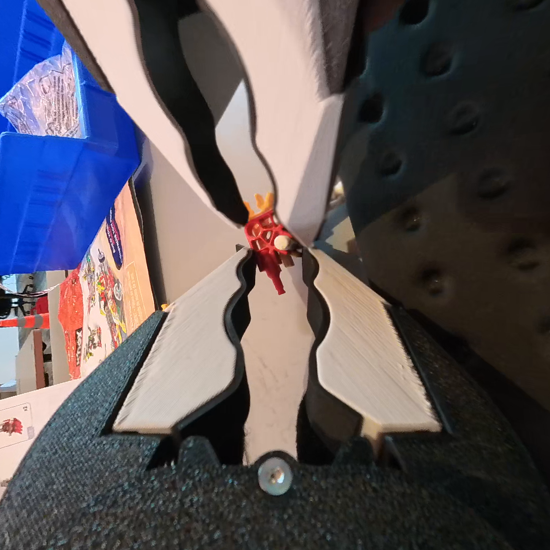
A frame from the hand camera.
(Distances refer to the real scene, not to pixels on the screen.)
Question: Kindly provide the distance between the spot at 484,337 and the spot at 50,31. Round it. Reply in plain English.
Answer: Straight-line distance, the spot at 484,337 to the spot at 50,31: 20 inches.

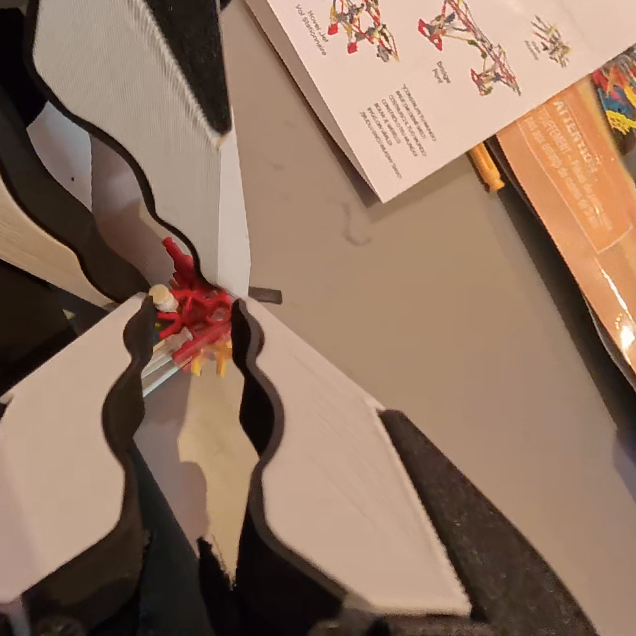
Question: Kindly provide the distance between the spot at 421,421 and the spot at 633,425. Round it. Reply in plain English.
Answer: Straight-line distance, the spot at 421,421 to the spot at 633,425: 5 inches.

